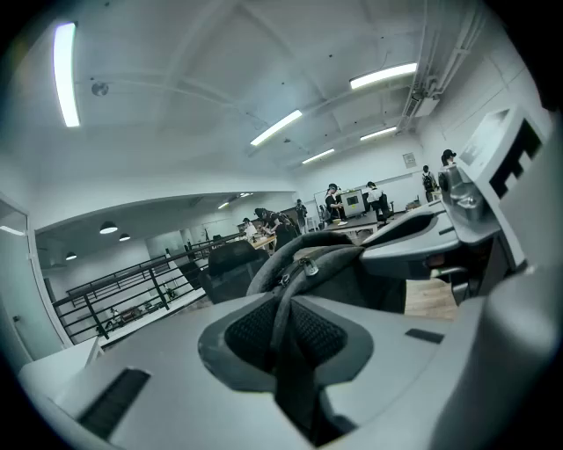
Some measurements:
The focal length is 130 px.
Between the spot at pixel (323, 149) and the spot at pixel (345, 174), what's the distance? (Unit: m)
1.341
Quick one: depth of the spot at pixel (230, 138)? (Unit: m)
3.022
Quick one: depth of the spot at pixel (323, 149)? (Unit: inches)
180.7
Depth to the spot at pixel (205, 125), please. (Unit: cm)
231.7
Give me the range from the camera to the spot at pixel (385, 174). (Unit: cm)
418.1
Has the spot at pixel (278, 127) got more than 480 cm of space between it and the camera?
no
